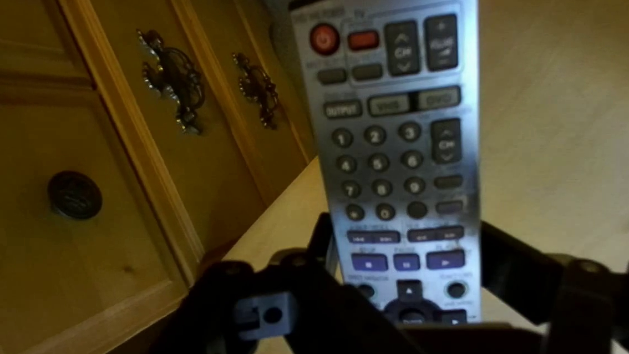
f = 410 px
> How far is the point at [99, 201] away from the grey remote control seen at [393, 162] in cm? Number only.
21.2
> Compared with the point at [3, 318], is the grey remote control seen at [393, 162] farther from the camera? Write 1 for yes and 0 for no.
0
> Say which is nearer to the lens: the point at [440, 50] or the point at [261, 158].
point at [440, 50]
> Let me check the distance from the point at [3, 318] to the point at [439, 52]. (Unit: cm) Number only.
24.3
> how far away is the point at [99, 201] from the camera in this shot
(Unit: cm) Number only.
26.5
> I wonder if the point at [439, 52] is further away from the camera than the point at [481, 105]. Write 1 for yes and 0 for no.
0
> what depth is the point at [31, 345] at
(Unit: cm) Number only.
22.0
